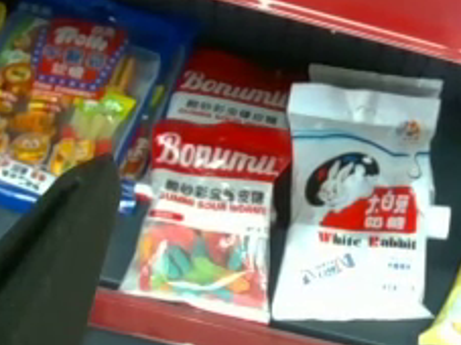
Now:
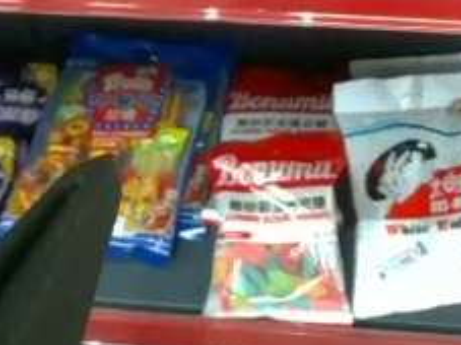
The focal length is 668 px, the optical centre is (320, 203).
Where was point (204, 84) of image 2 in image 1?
[159, 56]
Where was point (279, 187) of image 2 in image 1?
[219, 175]
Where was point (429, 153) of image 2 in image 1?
[372, 168]
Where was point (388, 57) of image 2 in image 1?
[348, 68]
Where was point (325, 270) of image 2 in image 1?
[251, 266]
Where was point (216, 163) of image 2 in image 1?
[159, 139]
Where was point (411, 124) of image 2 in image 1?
[359, 138]
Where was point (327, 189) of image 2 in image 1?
[267, 186]
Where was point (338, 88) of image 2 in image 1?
[295, 88]
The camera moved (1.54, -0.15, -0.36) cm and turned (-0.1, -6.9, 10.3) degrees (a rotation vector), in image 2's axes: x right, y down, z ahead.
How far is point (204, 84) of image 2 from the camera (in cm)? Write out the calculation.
Match in image 1: (159, 56)
Lens distortion: small
Without the rotation = (159, 56) rotated by (0.1, 6.9, -10.3) degrees = (219, 82)
Parallax in x = 219 − 204 = 15 px
Pixels from centre = 219 − 320 = -101 px
Depth = (focal length × move right − pixels from centre × move ahead) ÷ parallax = (668 × 1.54 − (-101) × (-0.36)) ÷ 15 = (1028.72 − 36.36) ÷ 15 = 992.36 ÷ 15 = 66.2 cm
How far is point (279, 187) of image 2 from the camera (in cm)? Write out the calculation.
Match in image 1: (219, 175)
Lens distortion: small
Without the rotation = (219, 175) rotated by (0.1, 6.9, -10.3) degrees = (296, 185)
Parallax in x = 296 − 279 = 17 px
Pixels from centre = 296 − 320 = -24 px
Depth = (focal length × move right − pixels from centre × move ahead) ÷ parallax = (668 × 1.54 − (-24) × (-0.36)) ÷ 17 = (1028.72 − 8.64) ÷ 17 = 1020.08 ÷ 17 = 60.0 cm
